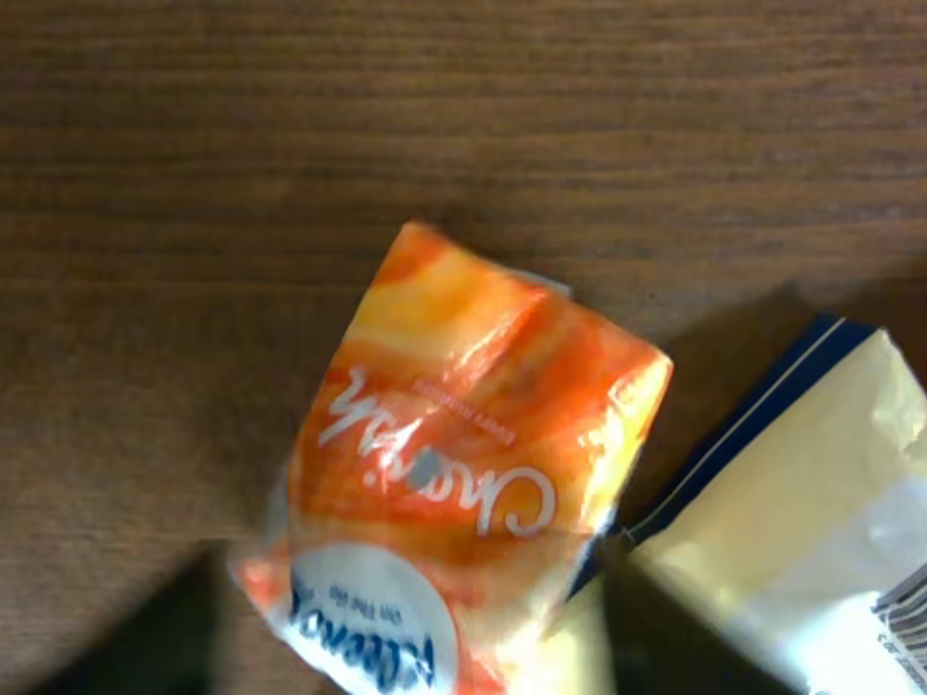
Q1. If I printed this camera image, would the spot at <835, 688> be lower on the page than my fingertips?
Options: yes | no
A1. yes

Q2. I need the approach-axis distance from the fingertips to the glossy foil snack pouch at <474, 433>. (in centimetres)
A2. 0.8 centimetres

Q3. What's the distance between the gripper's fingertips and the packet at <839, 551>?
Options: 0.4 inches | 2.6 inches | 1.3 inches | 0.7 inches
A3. 2.6 inches

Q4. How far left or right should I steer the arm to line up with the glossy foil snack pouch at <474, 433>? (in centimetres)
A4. right by 1.0 centimetres

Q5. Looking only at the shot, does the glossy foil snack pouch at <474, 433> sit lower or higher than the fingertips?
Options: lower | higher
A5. higher

